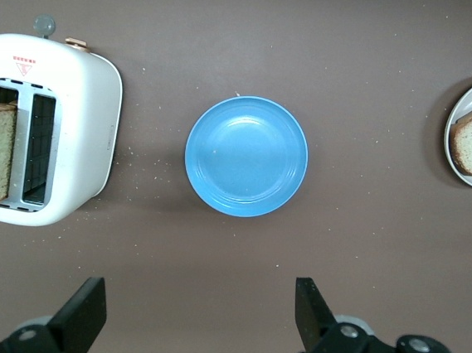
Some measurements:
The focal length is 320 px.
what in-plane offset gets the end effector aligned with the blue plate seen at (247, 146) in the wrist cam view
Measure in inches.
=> Right 2.0 inches / up 2.2 inches
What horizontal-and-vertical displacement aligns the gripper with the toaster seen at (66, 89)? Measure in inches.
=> Left 6.4 inches / up 5.0 inches
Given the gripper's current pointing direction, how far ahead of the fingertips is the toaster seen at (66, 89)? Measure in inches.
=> 8.0 inches
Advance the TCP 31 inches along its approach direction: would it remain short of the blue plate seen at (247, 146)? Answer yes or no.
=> No
